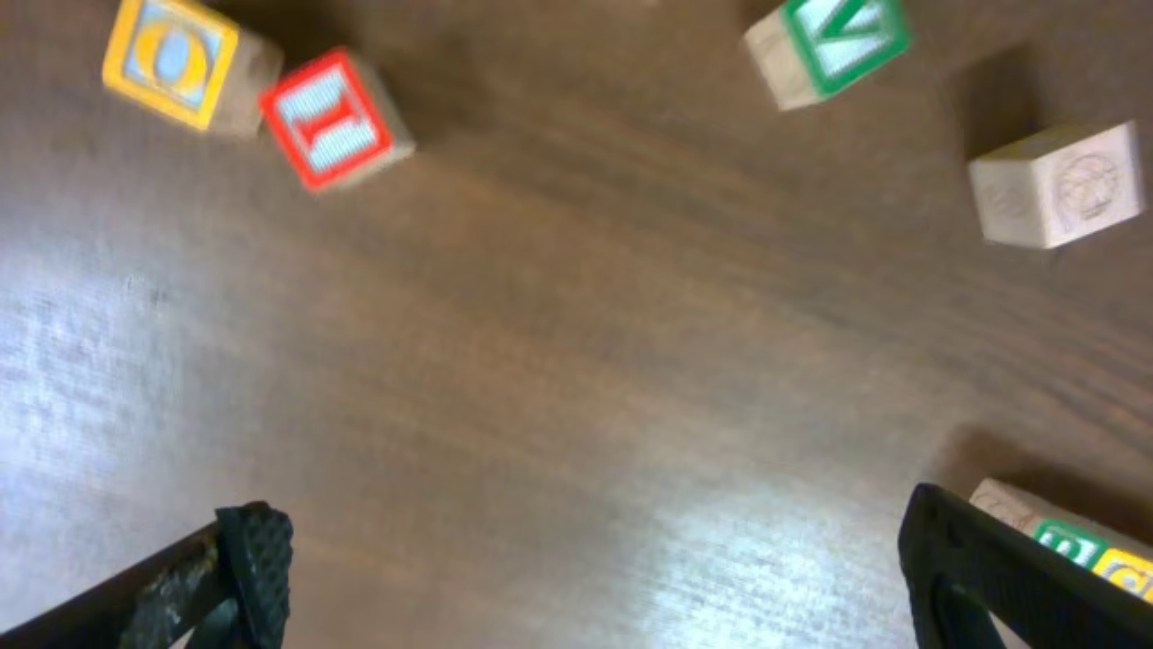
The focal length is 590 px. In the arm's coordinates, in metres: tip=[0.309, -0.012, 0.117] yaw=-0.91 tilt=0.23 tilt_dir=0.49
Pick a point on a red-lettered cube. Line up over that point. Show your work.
Red-lettered cube: pixel (330, 110)
Spot straight below the gripper: (561, 339)
Offset right in the image ≈ -0.067 m
Offset up in the image ≈ 0.076 m
Image right, in the arm's axes = (cos(yaw), sin(yaw)) = (cos(-0.91), sin(-0.91)) = (0.614, -0.790)
Image up, in the arm's axes = (-sin(yaw), cos(yaw)) = (0.790, 0.614)
Move = offset right * image right + offset up * image up = -0.067 * (0.614, -0.790) + 0.076 * (0.790, 0.614) = (0.019, 0.100) m
Goal = tip + move = (0.309, -0.012) + (0.019, 0.100) = (0.328, 0.088) m
Distance to move = sqrt(0.019^2 + 0.100^2) = 0.102 m
Lined up before moving (within 0.02 m)? 0.102 >= 0.02, so no
